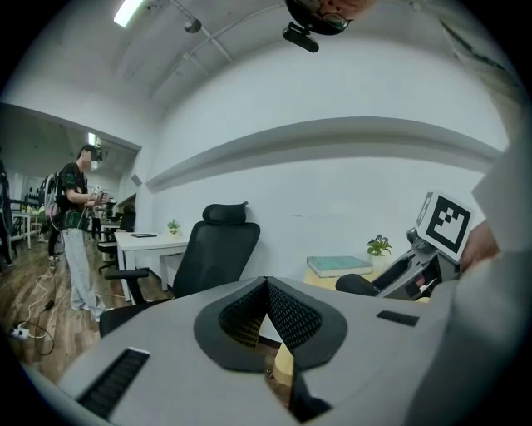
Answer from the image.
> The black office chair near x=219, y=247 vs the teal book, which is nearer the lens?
teal book
